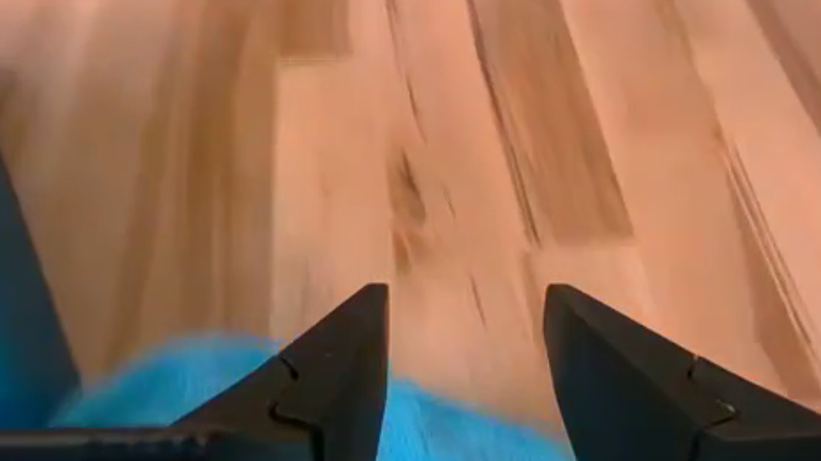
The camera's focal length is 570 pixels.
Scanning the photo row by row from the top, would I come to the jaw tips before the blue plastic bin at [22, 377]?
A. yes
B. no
A. yes
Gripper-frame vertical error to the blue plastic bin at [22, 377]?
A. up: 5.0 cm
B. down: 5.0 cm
B. down: 5.0 cm
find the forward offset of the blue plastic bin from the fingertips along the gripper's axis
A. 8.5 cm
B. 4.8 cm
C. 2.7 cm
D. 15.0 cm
B. 4.8 cm
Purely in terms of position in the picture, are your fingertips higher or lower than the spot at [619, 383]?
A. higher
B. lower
A. higher
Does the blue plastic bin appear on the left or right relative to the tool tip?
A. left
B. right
A. left
